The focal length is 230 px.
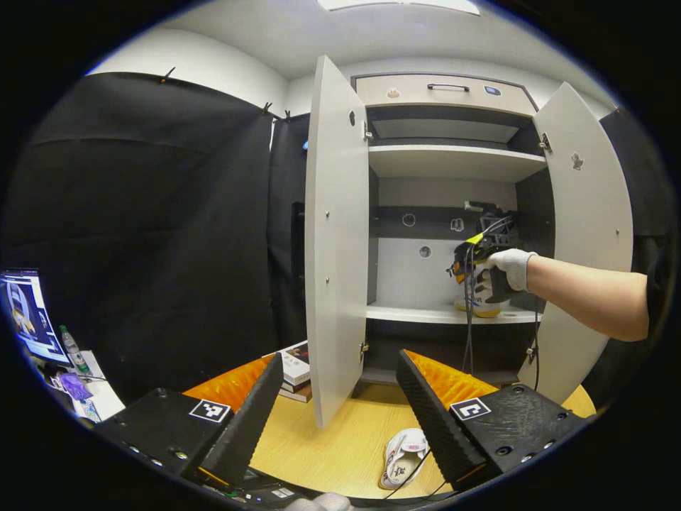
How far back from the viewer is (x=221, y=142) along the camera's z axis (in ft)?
2.566

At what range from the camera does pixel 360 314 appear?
1.448 ft

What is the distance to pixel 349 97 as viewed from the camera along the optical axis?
1.119 ft

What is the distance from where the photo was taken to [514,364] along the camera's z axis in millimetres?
414

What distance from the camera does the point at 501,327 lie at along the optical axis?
22.92 inches

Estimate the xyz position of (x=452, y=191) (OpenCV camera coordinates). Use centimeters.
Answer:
(33.8, -21.9, 60.0)

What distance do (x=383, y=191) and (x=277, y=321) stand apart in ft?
2.795

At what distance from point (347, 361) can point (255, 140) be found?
1128 mm

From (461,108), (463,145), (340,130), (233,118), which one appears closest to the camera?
(340,130)

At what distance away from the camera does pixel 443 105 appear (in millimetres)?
404

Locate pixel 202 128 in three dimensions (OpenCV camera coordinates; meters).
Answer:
(-0.587, -0.610, 0.681)

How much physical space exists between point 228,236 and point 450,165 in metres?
0.864

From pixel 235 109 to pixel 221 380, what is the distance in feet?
3.959

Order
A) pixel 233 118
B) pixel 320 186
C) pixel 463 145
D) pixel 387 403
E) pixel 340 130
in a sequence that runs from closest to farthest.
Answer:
1. pixel 320 186
2. pixel 340 130
3. pixel 387 403
4. pixel 463 145
5. pixel 233 118

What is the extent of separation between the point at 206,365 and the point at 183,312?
285 millimetres

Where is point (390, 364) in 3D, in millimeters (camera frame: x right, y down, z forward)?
(133, 333, 535)

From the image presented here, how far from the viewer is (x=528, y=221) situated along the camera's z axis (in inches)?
18.46

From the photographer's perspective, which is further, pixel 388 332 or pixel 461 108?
pixel 388 332

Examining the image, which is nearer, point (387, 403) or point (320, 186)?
point (320, 186)

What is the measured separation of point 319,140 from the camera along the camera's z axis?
251mm

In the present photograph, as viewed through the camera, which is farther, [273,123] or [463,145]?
[273,123]

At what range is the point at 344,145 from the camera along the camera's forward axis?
327 mm

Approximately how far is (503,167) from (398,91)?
0.349 meters
